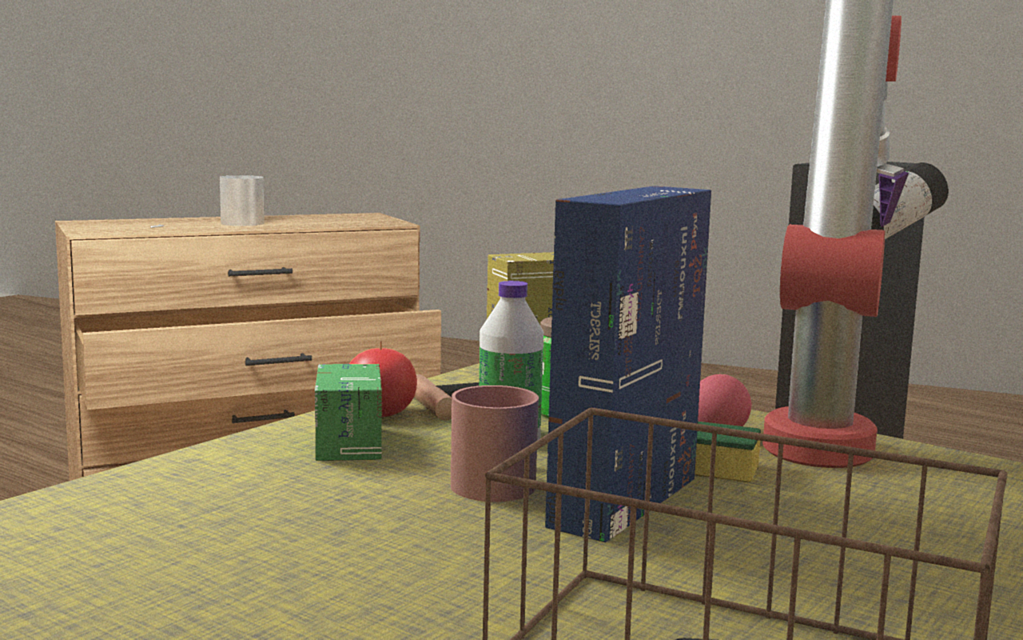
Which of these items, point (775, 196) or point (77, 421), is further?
point (775, 196)

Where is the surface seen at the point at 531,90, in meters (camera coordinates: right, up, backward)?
(0.078, 0.917, -4.556)

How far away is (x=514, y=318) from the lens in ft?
3.842

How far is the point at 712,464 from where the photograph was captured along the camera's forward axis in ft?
2.652

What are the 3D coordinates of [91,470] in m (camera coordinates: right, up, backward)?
(-0.819, -0.294, -2.217)

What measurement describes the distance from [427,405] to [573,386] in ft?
1.297

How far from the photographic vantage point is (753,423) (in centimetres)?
129.2

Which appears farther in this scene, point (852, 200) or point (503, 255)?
point (503, 255)

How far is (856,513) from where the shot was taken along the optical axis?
102.1 cm

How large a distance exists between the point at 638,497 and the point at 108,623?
17.40 inches

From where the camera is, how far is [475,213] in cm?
472.8

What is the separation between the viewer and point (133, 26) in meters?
5.109

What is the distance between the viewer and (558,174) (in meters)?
4.581

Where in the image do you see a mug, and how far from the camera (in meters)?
(491,439), 1.015 meters

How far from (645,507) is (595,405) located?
0.273 meters

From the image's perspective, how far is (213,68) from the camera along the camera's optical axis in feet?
16.448

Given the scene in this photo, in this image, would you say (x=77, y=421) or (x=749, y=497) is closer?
(x=749, y=497)

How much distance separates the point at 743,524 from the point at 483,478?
425 millimetres
